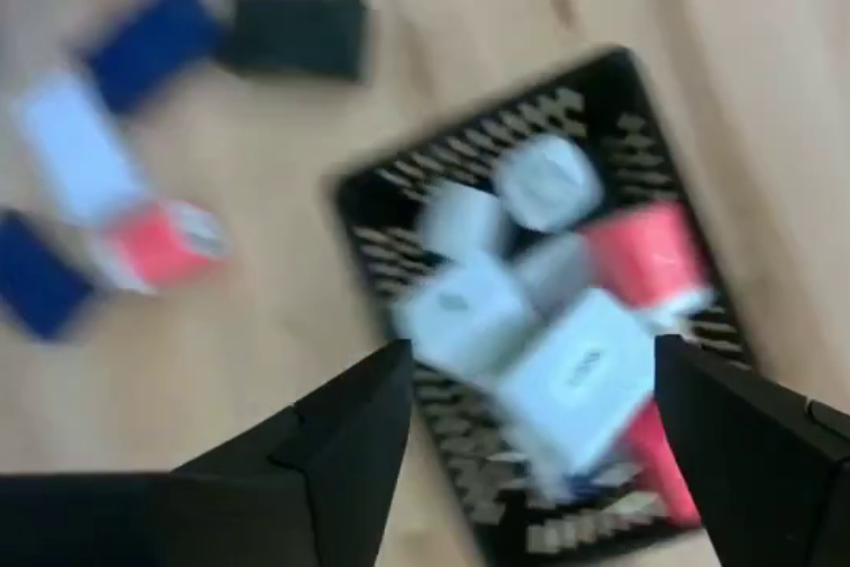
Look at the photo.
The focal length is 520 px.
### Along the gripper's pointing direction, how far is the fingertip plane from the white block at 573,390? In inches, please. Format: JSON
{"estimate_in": 1.7}

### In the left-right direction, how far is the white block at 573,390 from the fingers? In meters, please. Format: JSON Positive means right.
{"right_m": 0.013}

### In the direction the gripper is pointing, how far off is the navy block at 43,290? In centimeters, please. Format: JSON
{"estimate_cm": 12.0}

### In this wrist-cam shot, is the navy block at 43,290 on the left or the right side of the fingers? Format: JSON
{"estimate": "left"}

